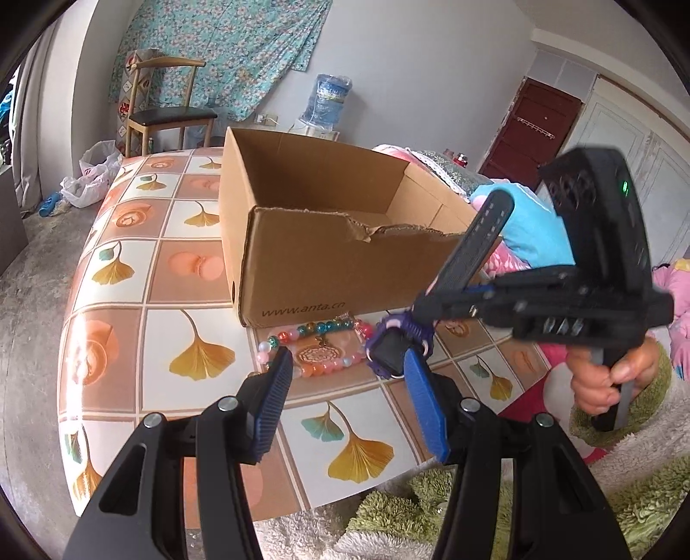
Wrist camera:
Query: Do you see a cardboard box anywhere? Yes or no?
Result: Yes.
